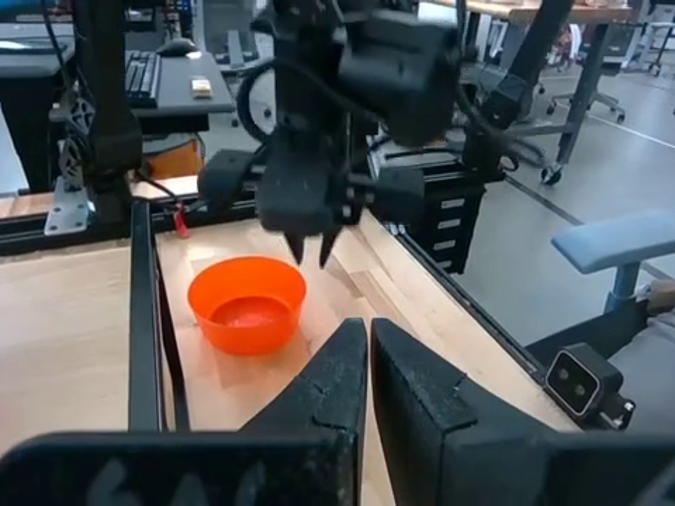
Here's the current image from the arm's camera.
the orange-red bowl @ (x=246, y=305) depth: 49.7 centimeters.
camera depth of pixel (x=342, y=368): 7.7 centimeters.
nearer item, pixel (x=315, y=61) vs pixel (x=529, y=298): Pixel (x=315, y=61).
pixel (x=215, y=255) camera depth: 58.9 centimeters.
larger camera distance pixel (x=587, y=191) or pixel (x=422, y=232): Pixel (x=587, y=191).
